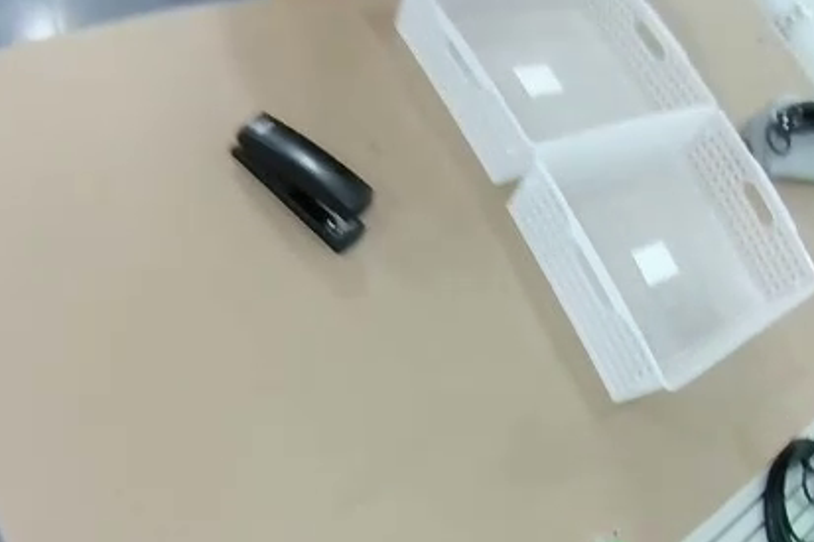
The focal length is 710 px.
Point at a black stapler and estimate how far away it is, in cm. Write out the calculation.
Pixel: (302, 184)
Endpoints: (248, 122), (363, 229)
Size in pixels = sqrt((363 - 248)**2 + (229 - 122)**2) = 157 px
Real size ~ 11.9 cm
Distance from the camera = focal length * real size / size in pixels = 710 * 11.9 / 157 = 53.8 cm
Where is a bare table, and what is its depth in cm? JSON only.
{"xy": [211, 430], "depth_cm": 46.5}
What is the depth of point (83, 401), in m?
0.44
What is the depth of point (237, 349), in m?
0.49
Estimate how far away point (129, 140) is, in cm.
51.2
